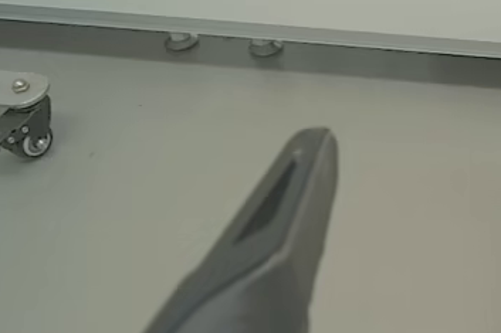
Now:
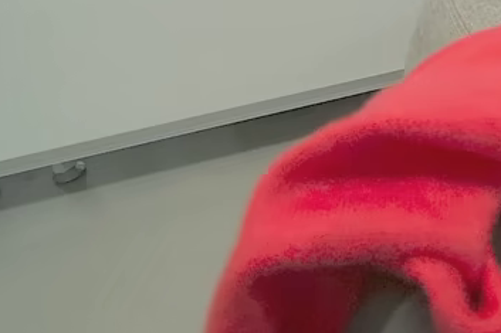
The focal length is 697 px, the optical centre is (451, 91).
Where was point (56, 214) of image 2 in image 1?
[240, 89]
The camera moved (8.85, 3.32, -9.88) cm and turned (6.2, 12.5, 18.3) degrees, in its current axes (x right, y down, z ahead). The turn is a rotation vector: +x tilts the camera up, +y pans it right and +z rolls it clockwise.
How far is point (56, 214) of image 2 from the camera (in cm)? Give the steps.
Match in image 1: (240, 89)
Lens distortion: too large to triangulate
Depth ≈ 79.5 cm
